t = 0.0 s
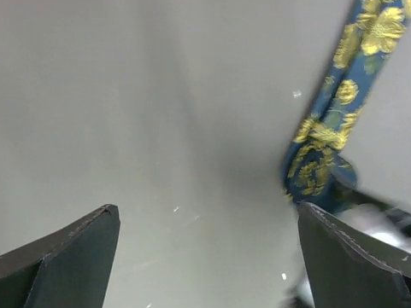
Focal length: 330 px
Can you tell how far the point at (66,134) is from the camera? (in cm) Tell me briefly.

I'd estimate 25.4 cm.

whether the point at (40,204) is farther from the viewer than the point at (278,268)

nope

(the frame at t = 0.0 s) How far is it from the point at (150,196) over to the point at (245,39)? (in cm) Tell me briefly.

Around 15.9 cm.

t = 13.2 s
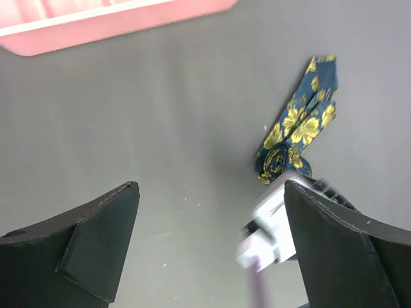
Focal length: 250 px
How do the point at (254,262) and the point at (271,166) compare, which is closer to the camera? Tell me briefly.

The point at (254,262), I think.

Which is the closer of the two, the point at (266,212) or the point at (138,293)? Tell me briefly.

I'd say the point at (266,212).

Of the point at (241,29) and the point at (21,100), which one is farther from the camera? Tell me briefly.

The point at (241,29) is deeper.

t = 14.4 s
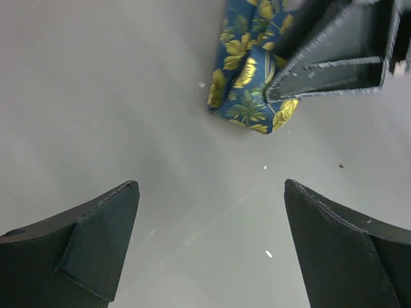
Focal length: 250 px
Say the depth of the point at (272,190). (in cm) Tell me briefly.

Depth: 26.6 cm.

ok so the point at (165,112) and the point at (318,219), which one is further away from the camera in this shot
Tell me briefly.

The point at (165,112), by depth.

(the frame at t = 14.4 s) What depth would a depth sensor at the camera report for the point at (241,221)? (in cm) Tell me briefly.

Its depth is about 25.4 cm.

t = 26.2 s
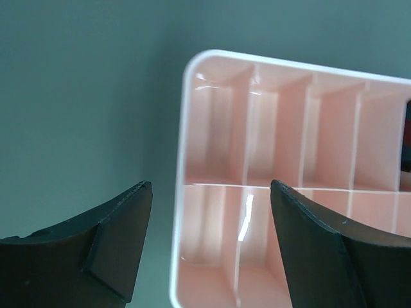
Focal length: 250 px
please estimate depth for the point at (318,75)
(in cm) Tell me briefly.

Approximately 23.9 cm.

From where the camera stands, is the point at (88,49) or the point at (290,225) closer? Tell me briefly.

Looks like the point at (290,225).

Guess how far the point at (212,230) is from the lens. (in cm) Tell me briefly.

The camera is 30.6 cm from the point at (212,230).

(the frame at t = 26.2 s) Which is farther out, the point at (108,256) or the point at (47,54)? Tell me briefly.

I think the point at (47,54).

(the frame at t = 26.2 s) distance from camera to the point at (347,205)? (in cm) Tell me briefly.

26.5 cm.

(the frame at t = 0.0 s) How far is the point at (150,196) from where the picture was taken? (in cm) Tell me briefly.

Estimated at 28.4 cm.

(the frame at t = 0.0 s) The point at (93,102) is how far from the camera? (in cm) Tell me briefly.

Roughly 25.7 cm.

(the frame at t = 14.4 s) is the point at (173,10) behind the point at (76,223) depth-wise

yep

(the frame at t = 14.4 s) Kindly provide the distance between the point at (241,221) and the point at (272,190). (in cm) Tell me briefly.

I get 4.7 cm.

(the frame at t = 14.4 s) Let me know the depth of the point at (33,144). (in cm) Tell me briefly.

The camera is 20.4 cm from the point at (33,144).

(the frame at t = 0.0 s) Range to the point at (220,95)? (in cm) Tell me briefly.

About 29.3 cm.

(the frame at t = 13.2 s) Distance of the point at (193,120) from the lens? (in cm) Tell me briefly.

Looks like 34.0 cm.

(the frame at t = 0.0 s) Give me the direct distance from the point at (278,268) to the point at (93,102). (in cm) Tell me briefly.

Around 24.2 cm.

